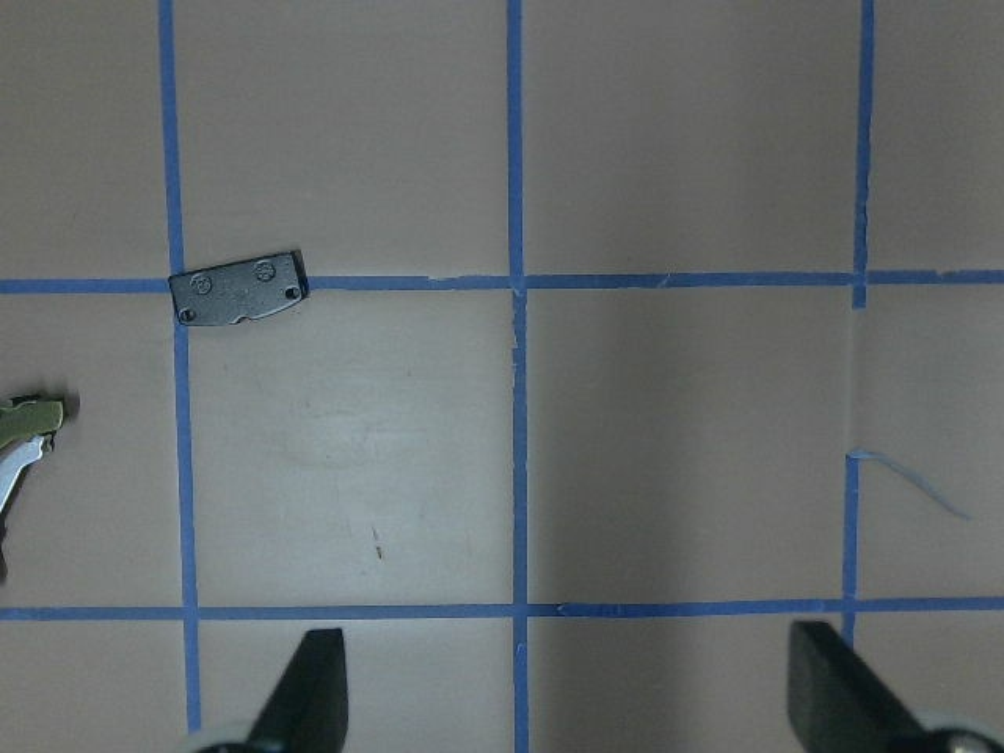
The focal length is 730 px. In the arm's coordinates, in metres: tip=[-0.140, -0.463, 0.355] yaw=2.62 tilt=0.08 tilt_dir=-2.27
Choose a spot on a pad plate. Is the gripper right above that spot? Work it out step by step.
Pad plate: at (239, 291)
Spot straight below the gripper: (520, 442)
Offset right in the picture ~ -0.194 m
Offset up in the picture ~ 0.111 m
Picture right, in the arm's axes = (cos(yaw), sin(yaw)) = (cos(2.62), sin(2.62)) = (-0.867, 0.498)
Picture up, in the arm's axes = (-sin(yaw), cos(yaw)) = (-0.498, -0.867)
Move = offset right * picture right + offset up * picture up = -0.194 * (-0.867, 0.498) + 0.111 * (-0.498, -0.867) = (0.113, -0.193) m
Goal = tip + move = (-0.140, -0.463) + (0.113, -0.193) = (-0.027, -0.656) m
Distance to move = sqrt(0.113**2 + (-0.193)**2) = 0.224 m
Lined up (within 0.02 m)? 0.224 >= 0.02, so no
